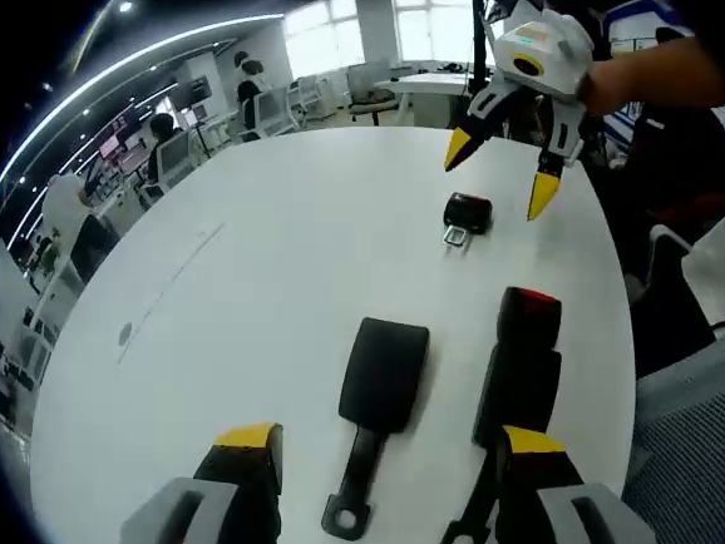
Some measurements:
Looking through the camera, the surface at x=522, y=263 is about 234 millimeters away.
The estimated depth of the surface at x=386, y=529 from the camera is 103 millimeters.
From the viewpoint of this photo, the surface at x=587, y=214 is 278 millimeters away.
